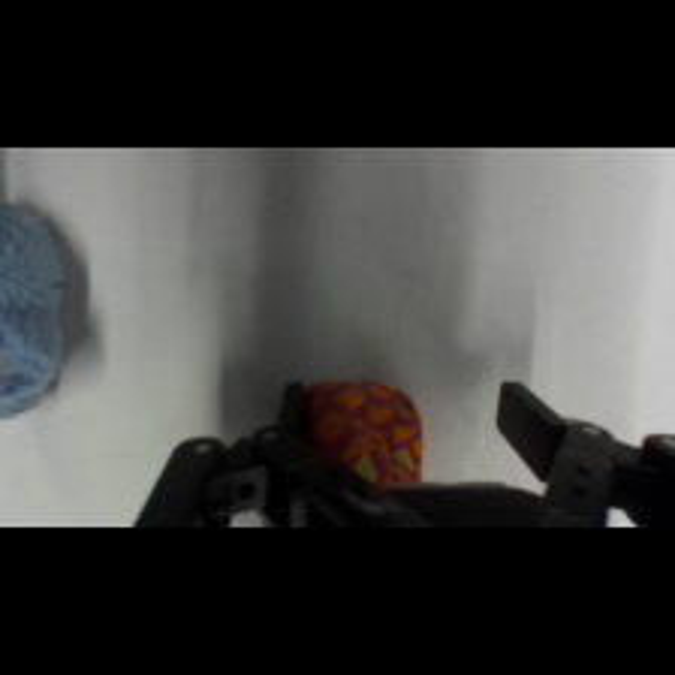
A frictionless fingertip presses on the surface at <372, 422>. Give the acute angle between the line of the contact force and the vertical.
approx. 39 degrees

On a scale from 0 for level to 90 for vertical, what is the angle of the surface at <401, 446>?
approx. 35 degrees

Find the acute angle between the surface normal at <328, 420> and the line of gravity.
approx. 44 degrees

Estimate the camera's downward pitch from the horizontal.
approx. 81 degrees

